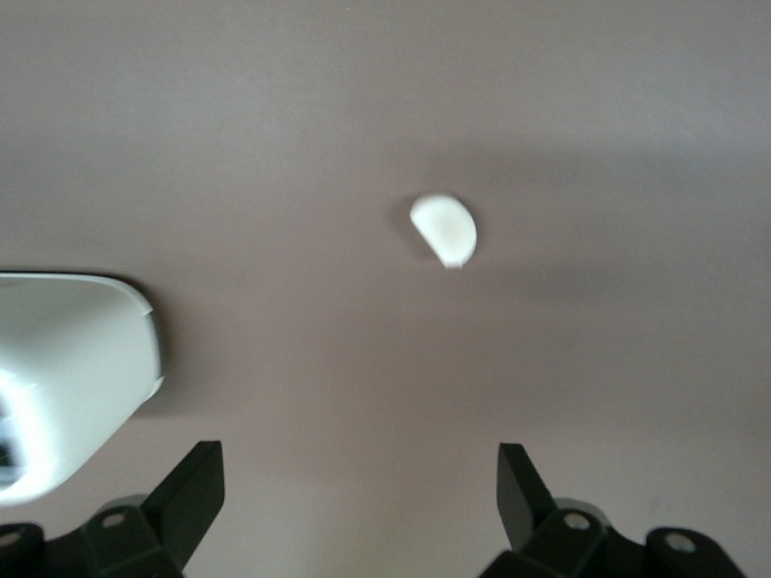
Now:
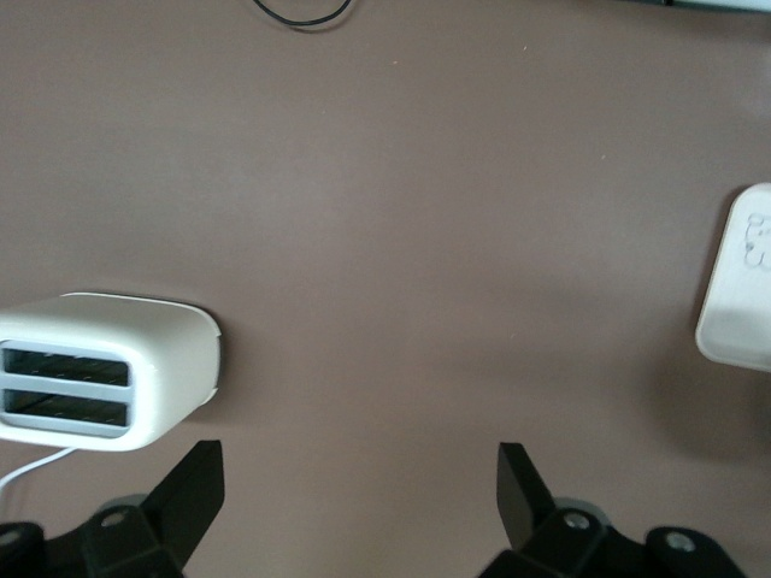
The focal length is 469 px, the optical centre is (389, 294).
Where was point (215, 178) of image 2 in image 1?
[91, 87]
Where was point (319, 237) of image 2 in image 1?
[261, 159]
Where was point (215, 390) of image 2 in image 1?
[159, 381]
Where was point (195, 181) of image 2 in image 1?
[63, 94]
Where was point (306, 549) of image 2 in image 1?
[310, 537]
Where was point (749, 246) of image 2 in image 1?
out of view
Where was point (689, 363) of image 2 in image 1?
out of view
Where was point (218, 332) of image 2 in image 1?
[147, 309]
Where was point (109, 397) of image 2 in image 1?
out of view
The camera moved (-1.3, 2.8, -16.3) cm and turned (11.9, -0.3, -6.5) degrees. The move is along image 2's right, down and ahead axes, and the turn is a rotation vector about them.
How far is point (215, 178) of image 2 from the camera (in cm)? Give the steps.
In image 1: (91, 87)
Lens distortion: small
Without the rotation = (91, 87) rotated by (-11.9, 0.3, 6.5) degrees = (134, 166)
Disparity in x = 134 - 215 = -81 px
Pixels from centre = 134 - 389 = -255 px
Depth = (focal length * move right - pixels from centre * move ahead) / disparity = (469 * (-1.3) - (-255) * (-16.3)) / (-81) = (-609.7 - 4156.5) / (-81) = -4766.2 / (-81) = 58.8 cm
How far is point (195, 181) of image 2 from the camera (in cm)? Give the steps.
In image 1: (63, 94)
Lens distortion: small
Without the rotation = (63, 94) rotated by (-11.9, 0.3, 6.5) degrees = (107, 169)
Disparity in x = 107 - 195 = -88 px
Pixels from centre = 107 - 389 = -282 px
Depth = (focal length * move right - pixels from centre * move ahead) / disparity = (469 * (-1.3) - (-282) * (-16.3)) / (-88) = (-609.7 - 4596.6) / (-88) = -5206.3 / (-88) = 59.2 cm
